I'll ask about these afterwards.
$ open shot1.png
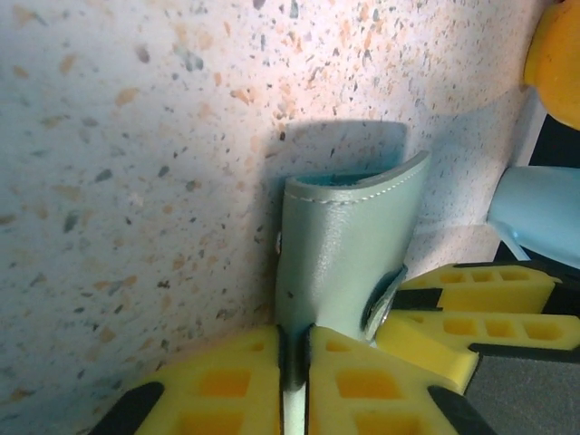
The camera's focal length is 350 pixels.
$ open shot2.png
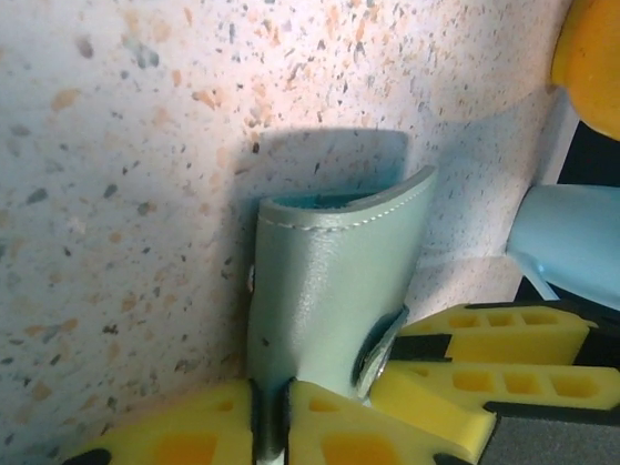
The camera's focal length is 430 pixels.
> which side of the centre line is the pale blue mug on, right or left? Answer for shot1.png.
Right.
